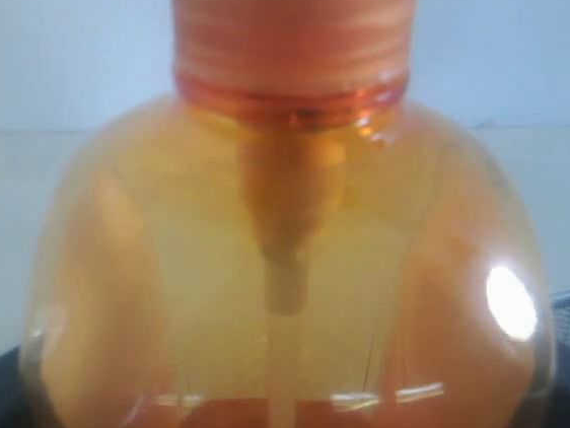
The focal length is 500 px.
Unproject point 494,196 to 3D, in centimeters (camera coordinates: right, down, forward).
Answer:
(19.3, -1.7, 46.6)

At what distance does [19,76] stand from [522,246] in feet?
1.697

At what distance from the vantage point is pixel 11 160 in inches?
19.82

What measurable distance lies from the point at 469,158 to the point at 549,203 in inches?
3.67

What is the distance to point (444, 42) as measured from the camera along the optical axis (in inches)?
20.46

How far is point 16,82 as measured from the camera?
0.532 metres

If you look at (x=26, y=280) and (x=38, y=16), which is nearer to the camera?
(x=26, y=280)

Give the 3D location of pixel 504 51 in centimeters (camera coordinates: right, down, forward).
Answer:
(23.1, -17.1, 52.8)

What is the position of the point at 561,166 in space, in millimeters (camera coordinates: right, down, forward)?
(287, -49, 526)

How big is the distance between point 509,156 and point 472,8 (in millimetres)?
158

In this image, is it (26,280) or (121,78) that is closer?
(26,280)

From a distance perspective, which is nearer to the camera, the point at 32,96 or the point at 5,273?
the point at 5,273

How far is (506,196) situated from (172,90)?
35.5 centimetres

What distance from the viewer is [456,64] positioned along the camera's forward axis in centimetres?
53.4

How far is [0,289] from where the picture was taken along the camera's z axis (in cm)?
34.5

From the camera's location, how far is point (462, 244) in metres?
0.401

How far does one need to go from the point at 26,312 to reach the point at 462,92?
0.472 meters

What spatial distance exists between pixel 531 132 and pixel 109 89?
487mm

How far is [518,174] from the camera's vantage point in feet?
1.664

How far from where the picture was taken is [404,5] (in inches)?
19.78

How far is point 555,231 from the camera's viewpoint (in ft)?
1.398
